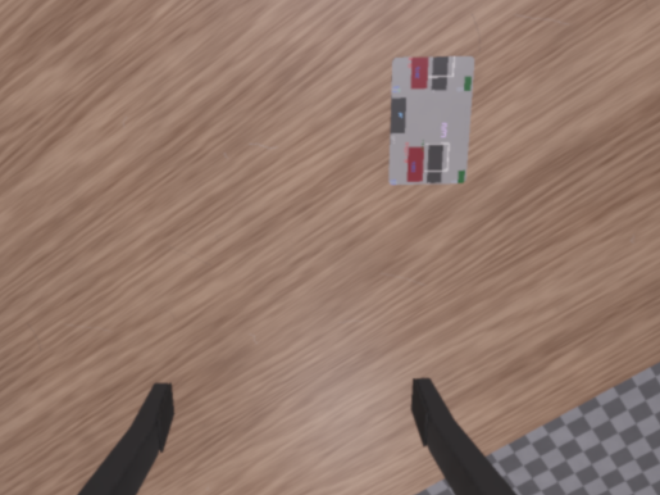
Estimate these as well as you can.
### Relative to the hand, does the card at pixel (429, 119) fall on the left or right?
right

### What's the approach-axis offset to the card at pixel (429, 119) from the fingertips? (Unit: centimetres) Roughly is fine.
about 22 cm

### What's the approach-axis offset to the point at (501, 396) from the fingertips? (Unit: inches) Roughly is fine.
about 8 in

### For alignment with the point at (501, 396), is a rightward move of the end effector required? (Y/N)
Y

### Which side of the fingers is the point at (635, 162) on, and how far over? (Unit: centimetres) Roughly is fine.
right: 24 cm

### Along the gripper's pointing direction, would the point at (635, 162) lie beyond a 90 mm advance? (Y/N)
Y

